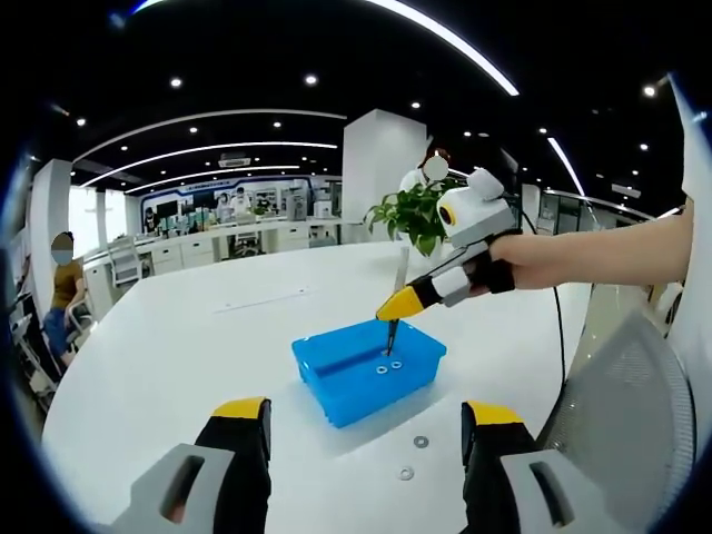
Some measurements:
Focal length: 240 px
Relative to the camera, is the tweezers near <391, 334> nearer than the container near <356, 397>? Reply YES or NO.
NO
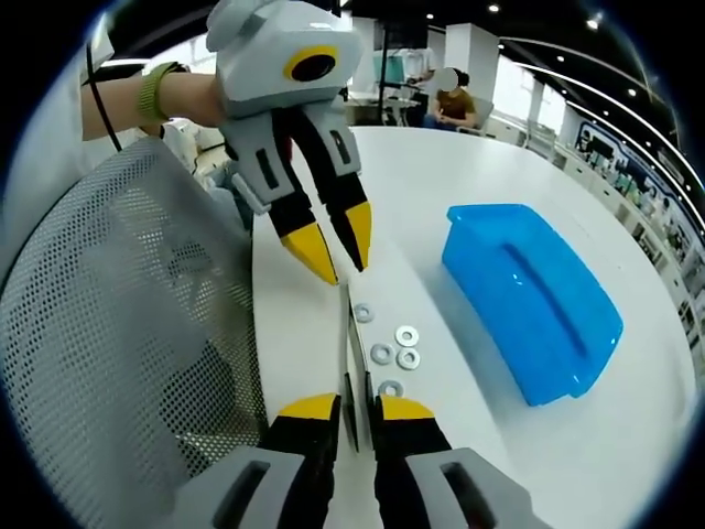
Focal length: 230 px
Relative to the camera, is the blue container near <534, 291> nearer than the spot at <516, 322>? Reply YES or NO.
NO
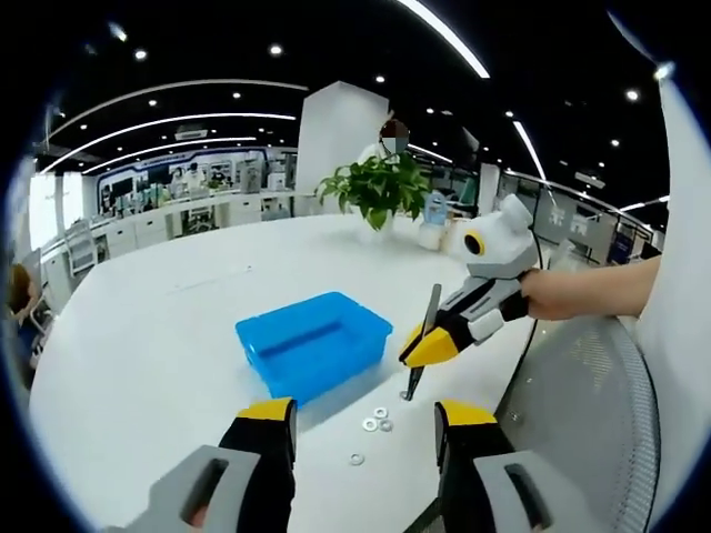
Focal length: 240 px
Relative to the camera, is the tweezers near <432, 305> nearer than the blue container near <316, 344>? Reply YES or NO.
YES
